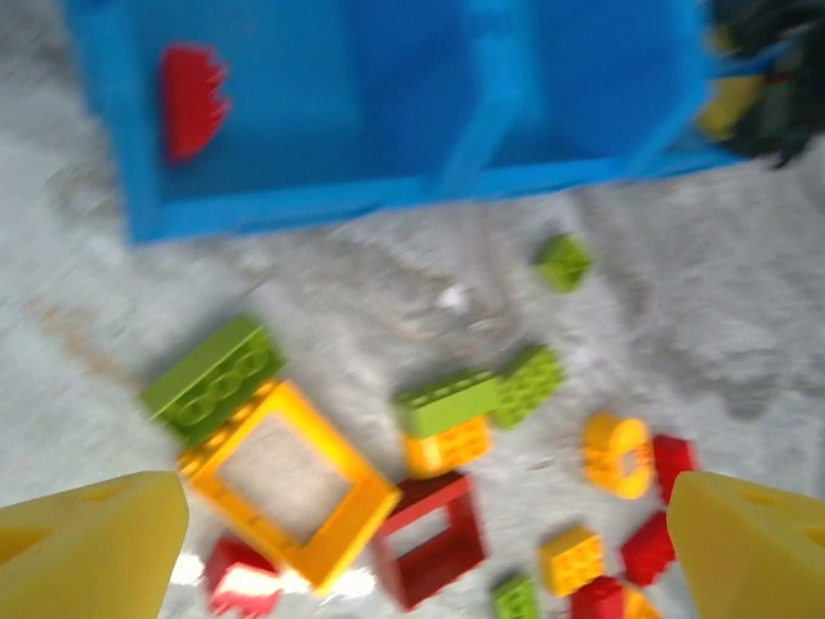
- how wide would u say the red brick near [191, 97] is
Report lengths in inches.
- 1.1 in
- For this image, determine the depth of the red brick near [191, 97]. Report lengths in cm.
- 22.3 cm
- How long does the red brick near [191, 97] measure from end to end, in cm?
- 4.7 cm
